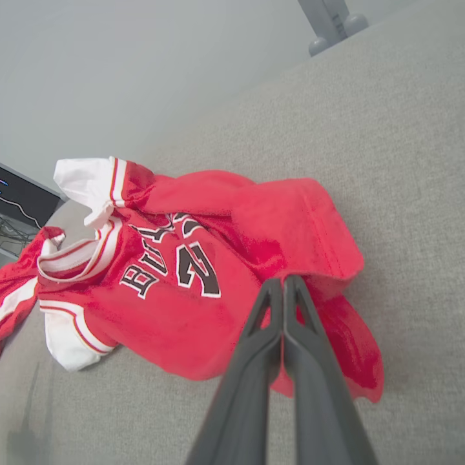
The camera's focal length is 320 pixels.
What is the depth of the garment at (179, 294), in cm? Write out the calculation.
Real size: about 15.3 cm
Edge pixels: (172, 372), (191, 173)
Size in the image = sqrt((191 - 172)^2 + (372 - 173)^2) = 200 px
Distance = focal length * real size / size in the image = 320 * 15.3 / 200 = 24.5 cm
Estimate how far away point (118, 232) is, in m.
0.326
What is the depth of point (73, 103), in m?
0.702
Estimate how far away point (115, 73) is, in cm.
63.5
